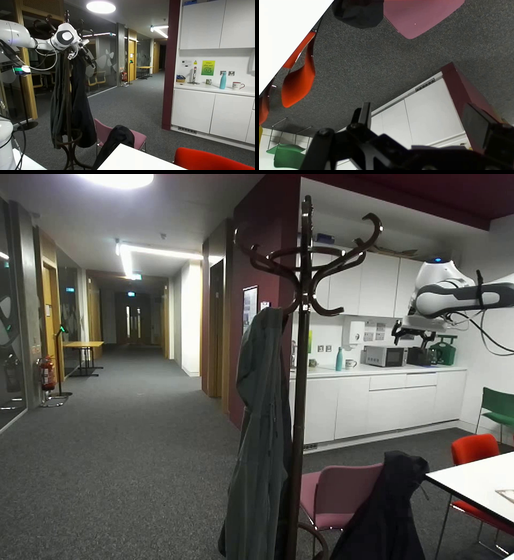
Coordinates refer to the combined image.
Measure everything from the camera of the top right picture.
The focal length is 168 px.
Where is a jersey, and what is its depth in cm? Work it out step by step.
Location: (359, 13)
Edge pixels: (333, 14), (383, 14)
Span in pixels = 383 - 333 = 50 px
Physical span ≈ 19.7 cm
Depth = focal length × physical span / span in pixels = 168 × 19.7 / 50 = 66.2 cm
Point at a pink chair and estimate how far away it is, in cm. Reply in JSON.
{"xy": [421, 18], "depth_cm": 103.8}
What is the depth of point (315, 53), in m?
1.766
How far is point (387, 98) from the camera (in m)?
2.590
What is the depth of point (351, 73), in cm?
205.7
